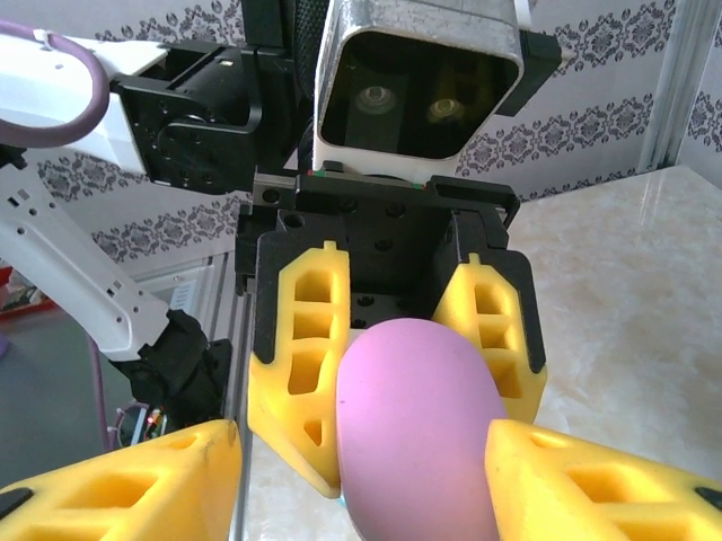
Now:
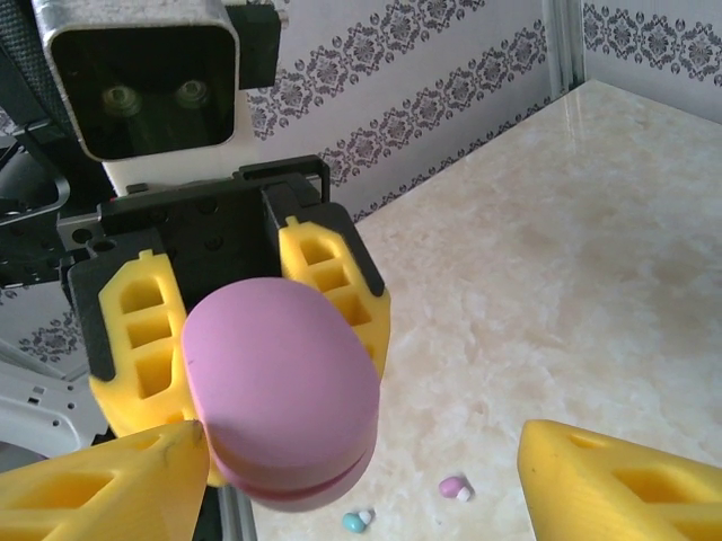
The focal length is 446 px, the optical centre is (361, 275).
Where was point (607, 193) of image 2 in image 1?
[668, 275]
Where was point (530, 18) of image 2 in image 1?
[643, 90]
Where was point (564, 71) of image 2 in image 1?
[658, 149]
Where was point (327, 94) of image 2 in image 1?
hidden
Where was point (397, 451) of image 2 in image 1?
hidden
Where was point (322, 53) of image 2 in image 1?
hidden
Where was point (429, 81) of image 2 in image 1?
[528, 119]
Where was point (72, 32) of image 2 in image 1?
moved
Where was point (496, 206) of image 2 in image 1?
[557, 255]
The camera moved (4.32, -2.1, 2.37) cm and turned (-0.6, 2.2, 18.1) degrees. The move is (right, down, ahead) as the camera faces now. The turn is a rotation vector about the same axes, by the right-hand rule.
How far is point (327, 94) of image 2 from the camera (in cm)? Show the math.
Same point in image 1: hidden, so can't triangulate
Depth ~ 64.6 cm
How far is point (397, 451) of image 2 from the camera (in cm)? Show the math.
Same point in image 1: hidden, so can't triangulate
Depth ~ 44.8 cm
